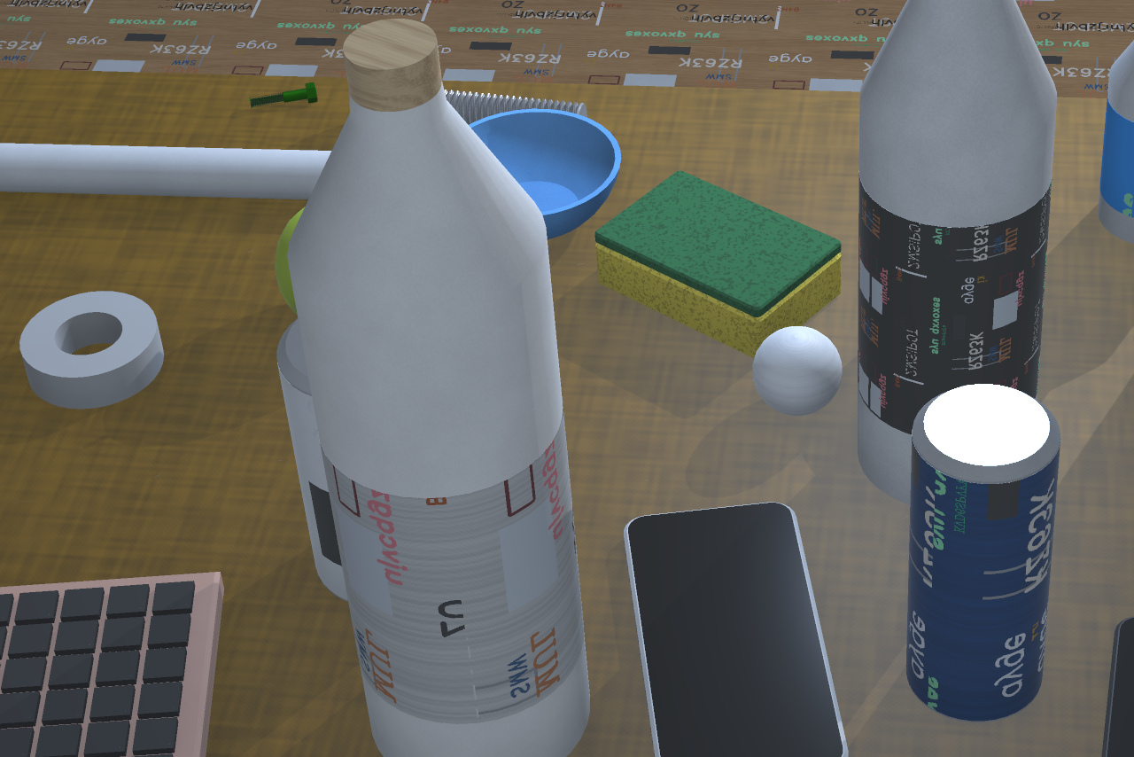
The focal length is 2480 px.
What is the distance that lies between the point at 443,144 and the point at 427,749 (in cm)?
26.0

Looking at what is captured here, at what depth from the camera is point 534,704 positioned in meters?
0.934

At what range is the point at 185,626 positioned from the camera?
3.319 feet

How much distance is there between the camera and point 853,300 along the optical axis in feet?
3.841

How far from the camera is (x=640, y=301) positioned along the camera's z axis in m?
1.177

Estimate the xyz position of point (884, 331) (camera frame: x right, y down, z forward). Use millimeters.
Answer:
(129, -19, 1012)

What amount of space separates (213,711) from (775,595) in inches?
9.15

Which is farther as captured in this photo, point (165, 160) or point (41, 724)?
point (165, 160)

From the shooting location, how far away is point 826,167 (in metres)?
1.254

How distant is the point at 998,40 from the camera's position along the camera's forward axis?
36.54 inches

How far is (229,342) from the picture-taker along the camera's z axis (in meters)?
1.180

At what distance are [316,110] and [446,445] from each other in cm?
52.3

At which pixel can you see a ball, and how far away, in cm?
(796, 370), 108.4 cm

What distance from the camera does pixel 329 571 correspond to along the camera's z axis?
1.030 meters

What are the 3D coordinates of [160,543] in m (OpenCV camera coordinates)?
(-0.176, 0.072, 1.076)

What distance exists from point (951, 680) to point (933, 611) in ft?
0.110

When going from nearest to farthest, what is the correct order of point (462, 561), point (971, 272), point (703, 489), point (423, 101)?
point (423, 101)
point (462, 561)
point (971, 272)
point (703, 489)

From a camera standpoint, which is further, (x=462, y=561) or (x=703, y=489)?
(x=703, y=489)
